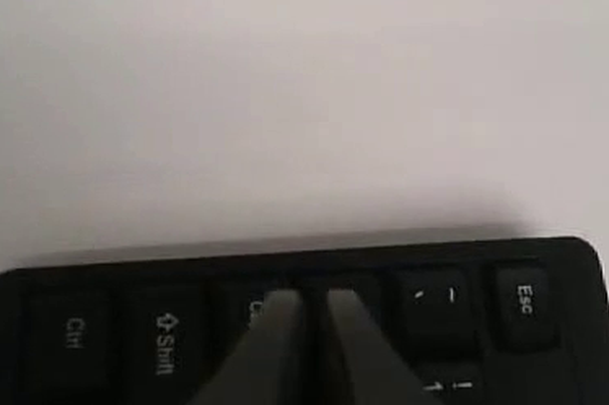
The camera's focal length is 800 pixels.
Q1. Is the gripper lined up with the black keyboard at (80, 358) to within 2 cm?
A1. no

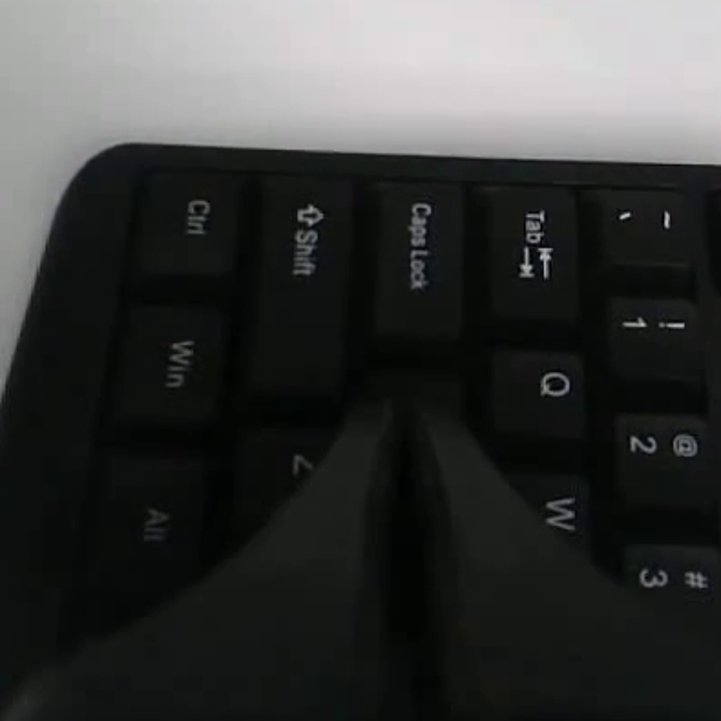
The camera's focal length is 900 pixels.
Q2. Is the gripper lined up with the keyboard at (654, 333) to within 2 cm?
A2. no

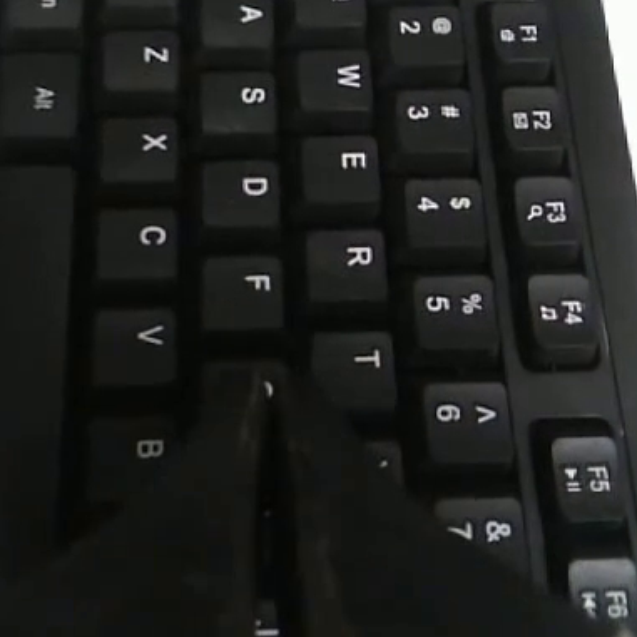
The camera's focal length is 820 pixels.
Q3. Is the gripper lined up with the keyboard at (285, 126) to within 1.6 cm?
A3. no

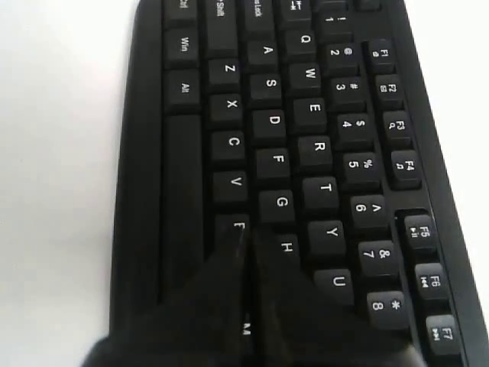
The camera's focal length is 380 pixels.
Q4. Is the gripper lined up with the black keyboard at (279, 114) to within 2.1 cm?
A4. no

